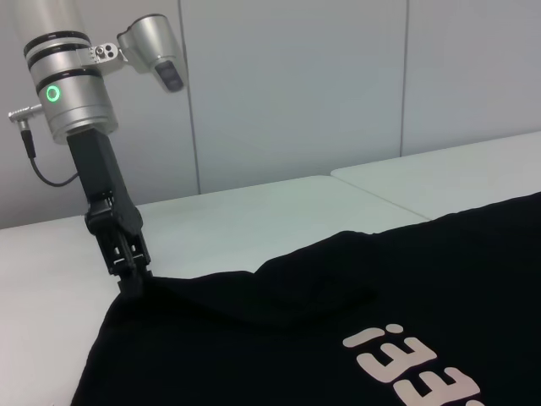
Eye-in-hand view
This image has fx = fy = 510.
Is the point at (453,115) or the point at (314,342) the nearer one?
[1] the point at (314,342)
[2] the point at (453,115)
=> [1] the point at (314,342)
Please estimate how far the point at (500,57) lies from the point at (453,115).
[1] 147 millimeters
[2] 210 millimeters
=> [1] 147 millimeters
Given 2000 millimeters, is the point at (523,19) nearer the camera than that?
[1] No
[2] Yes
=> [2] Yes
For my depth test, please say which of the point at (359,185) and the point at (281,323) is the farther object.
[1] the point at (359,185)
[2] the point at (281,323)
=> [1] the point at (359,185)
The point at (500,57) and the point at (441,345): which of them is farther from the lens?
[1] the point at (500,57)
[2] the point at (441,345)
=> [1] the point at (500,57)
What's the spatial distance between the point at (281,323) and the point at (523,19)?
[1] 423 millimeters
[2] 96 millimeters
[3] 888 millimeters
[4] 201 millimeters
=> [3] 888 millimeters
